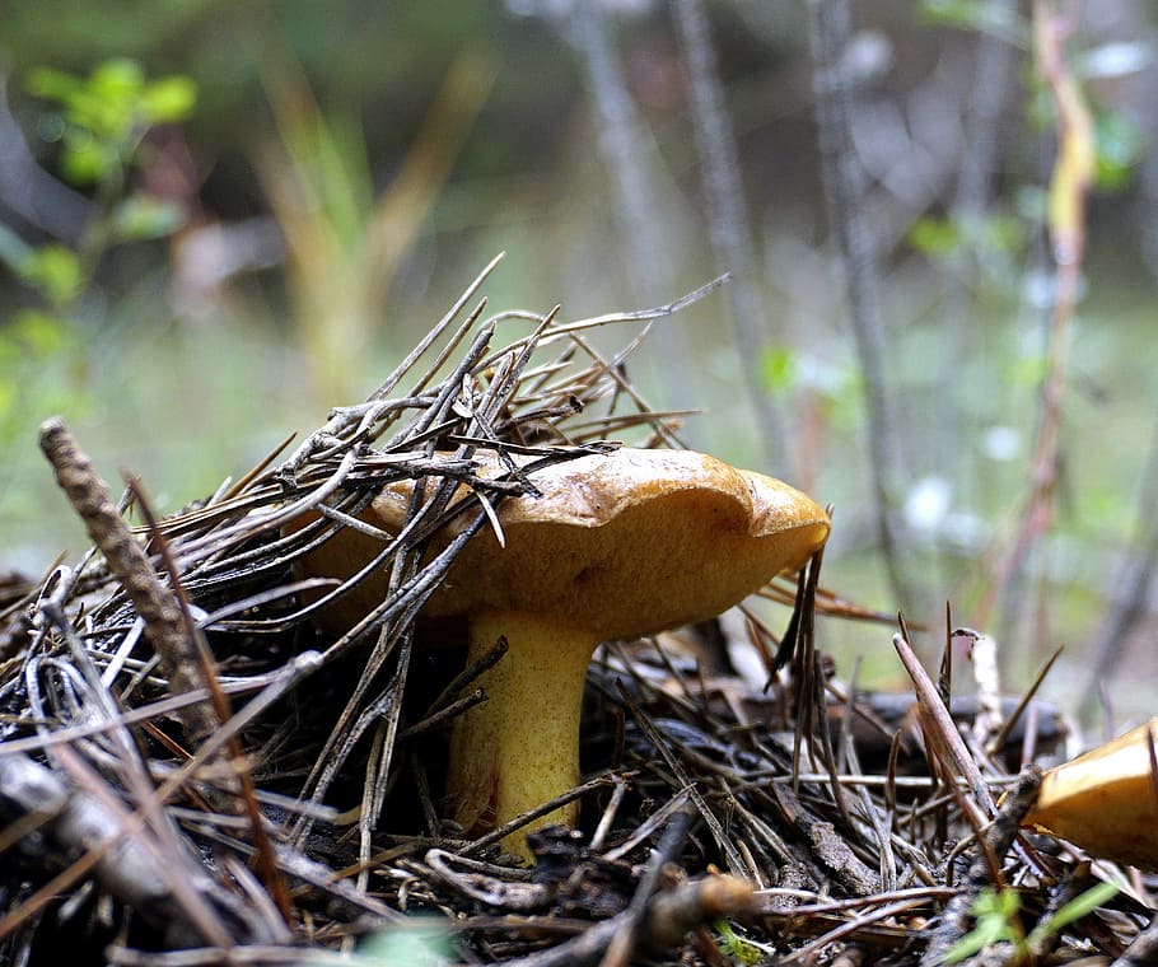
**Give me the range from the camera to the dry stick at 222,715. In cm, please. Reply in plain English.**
The camera is separated from the dry stick at 222,715 by 17.4 cm.

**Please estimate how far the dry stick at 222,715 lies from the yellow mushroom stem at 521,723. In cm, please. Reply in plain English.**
The straight-line distance between the dry stick at 222,715 and the yellow mushroom stem at 521,723 is 6.7 cm.

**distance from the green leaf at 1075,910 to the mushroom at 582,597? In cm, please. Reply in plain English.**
The estimated distance from the mushroom at 582,597 to the green leaf at 1075,910 is 8.7 cm.

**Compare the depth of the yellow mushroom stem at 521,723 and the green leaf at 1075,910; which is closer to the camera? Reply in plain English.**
Out of the yellow mushroom stem at 521,723 and the green leaf at 1075,910, closest to the camera is the green leaf.

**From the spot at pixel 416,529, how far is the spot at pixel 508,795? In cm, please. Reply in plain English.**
distance from the spot at pixel 416,529 to the spot at pixel 508,795 is roughly 4.9 cm

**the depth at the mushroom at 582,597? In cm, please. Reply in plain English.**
Seen from the camera, the mushroom at 582,597 lies at a depth of 22.2 cm.

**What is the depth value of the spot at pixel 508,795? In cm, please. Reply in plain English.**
The distance from the camera to the spot at pixel 508,795 is 22.7 cm.

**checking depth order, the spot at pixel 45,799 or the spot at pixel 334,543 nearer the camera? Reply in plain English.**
The nearer to the camera, of the spot at pixel 45,799 and the spot at pixel 334,543, is the spot at pixel 45,799.

